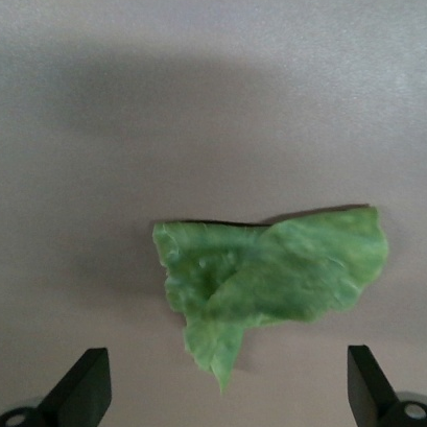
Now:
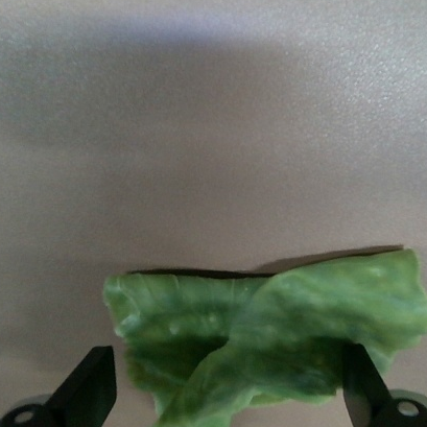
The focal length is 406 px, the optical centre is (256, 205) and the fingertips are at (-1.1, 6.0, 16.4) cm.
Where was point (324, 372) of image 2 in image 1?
[312, 298]
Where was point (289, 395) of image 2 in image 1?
[288, 316]
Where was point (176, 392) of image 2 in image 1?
[201, 311]
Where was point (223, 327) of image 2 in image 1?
[238, 262]
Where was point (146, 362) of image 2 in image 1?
[182, 287]
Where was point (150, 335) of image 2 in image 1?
[185, 267]
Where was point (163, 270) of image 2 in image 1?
[194, 220]
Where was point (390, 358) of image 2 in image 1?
[360, 289]
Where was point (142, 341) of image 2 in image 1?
[179, 271]
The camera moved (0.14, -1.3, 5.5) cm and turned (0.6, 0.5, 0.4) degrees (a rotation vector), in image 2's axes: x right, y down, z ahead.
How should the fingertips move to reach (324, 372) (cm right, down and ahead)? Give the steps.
In image 1: (312, 298)
Lens distortion: small
Without the rotation = (312, 298) rotated by (-0.6, -0.5, -0.4) degrees = (309, 302)
Shift in y = 302 - 372 = -70 px
Pixels from centre = 302 - 205 = 97 px
Depth = (focal length * move down - pixels from centre * move ahead) / shift = (406 * (-1.3) - 97 * 5.5) / (-70) = (-527.8 - 533.5) / (-70) = -1061.3 / (-70) = 15.2 cm
Right of the camera = (x - centre x) * depth / focal length = (324 - 256) * 15.2 / 406 = 2.5 cm
Down from the camera = (y - centre y) * depth / focal length = (372 - 205) * 15.2 / 406 = 6.3 cm
Offset = (right, down, depth) - fingertips = (2.5, 6.3, 15.2) - (-1.1, 6.0, 16.4) = (3.6, 0.3, -1.2) cm
Would the fingertips close on that exact spot? maybe
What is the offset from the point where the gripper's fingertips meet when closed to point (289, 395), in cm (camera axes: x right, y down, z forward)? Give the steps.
In image 1: (288, 316)
Lens distortion: small
Without the rotation = (288, 316) rotated by (-0.6, -0.5, -0.4) degrees = (285, 320)
Shift in y = 320 - 395 = -75 px
Pixels from centre = 320 - 205 = 115 px
Depth = (focal length * move down - pixels from centre * move ahead) / shift = (406 * (-1.3) - 115 * 5.5) / (-75) = (-527.8 - 632.5) / (-75) = -1160.3 / (-75) = 15.5 cm
Right of the camera = (x - centre x) * depth / focal length = (289 - 256) * 15.5 / 406 = 1.3 cm
Down from the camera = (y - centre y) * depth / focal length = (395 - 205) * 15.5 / 406 = 7.3 cm
Offset = (right, down, depth) - fingertips = (1.3, 7.3, 15.5) - (-1.1, 6.0, 16.4) = (2.4, 1.3, -0.9) cm
Would the fingertips close on that exact spot? maybe
